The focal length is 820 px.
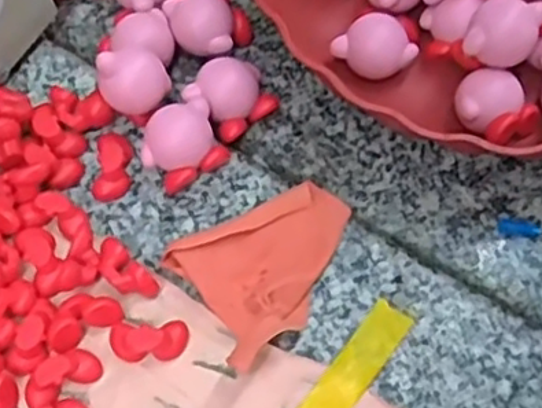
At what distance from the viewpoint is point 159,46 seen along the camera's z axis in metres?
0.378

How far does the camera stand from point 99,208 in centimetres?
36.4

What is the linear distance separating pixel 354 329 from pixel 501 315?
61mm

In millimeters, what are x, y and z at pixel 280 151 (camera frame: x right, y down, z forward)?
(4, -24, 381)

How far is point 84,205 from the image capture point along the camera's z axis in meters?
0.365

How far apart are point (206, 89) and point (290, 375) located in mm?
131

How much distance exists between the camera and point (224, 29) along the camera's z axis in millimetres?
385

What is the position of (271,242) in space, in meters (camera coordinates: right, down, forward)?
(0.000, 0.016, 0.344)

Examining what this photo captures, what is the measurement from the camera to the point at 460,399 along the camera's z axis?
0.323m

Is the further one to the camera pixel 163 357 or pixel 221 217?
pixel 221 217

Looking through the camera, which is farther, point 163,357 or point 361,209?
point 361,209

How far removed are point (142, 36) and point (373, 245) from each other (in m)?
0.142

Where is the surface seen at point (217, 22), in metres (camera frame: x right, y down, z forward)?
(-0.025, -0.084, 0.384)

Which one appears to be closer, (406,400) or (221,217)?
(406,400)

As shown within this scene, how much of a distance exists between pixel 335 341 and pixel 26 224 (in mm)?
141

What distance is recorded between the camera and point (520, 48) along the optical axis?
13.90 inches

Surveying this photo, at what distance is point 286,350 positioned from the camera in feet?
1.094

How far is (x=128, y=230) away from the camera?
1.178ft

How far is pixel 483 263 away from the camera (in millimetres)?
354

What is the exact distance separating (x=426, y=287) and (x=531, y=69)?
11.5cm

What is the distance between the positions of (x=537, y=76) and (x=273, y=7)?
124 millimetres
